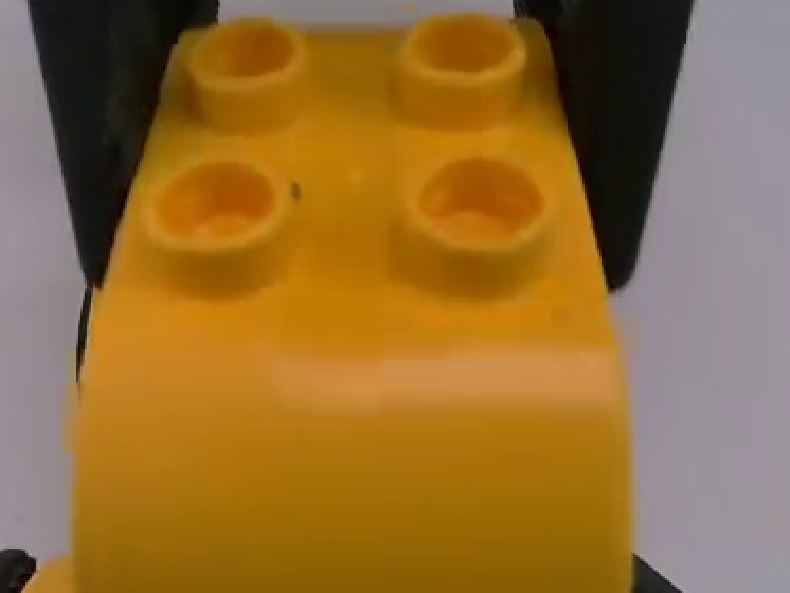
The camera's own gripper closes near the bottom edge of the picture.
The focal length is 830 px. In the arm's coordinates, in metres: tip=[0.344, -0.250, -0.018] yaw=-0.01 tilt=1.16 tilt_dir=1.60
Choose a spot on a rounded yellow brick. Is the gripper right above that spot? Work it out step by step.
Rounded yellow brick: at (344, 496)
Going straight down, the gripper lands at: (302, 589)
Gap right in the image ≈ 0.008 m
Gap up in the image ≈ -0.013 m (measured in the arm's xy plane; from this camera angle, the point appears above the landing spot)
Image right, in the arm's axes = (cos(yaw), sin(yaw)) = (cos(-0.01), sin(-0.01)) = (1.000, -0.010)
Image up, in the arm's axes = (-sin(yaw), cos(yaw)) = (0.010, 1.000)
Move = gap right × image right + gap up × image up = 0.008 × (1.000, -0.010) + (-0.013) × (0.010, 1.000) = (0.008, -0.013) m
Target = tip + move = (0.344, -0.250) + (0.008, -0.013) = (0.352, -0.263) m
Length of the move = √(0.008² + (-0.013)²) = 0.015 m
Lined up (within 0.02 m)? 0.015 < 0.02, so yes
